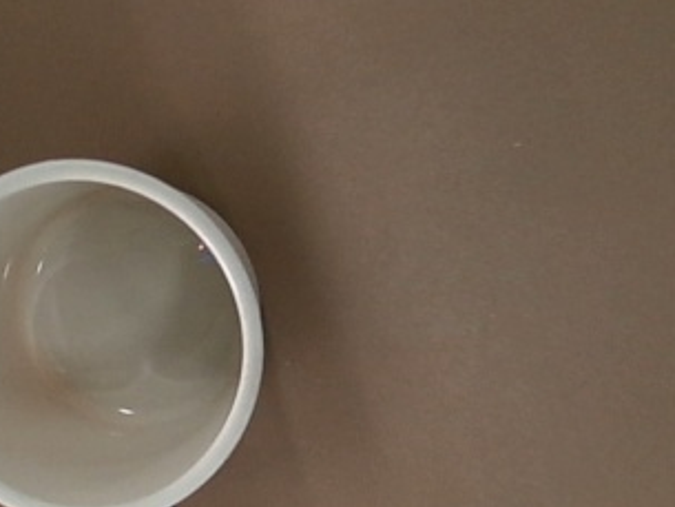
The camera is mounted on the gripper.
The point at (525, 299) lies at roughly thirty centimetres from the camera.
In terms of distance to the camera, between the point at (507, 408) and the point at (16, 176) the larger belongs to the point at (507, 408).
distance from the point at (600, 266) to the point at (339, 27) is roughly twelve centimetres
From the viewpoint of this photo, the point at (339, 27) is thirty centimetres away.
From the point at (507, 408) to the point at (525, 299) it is four centimetres.
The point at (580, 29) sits thirty centimetres from the camera.
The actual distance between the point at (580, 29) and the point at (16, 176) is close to nineteen centimetres.
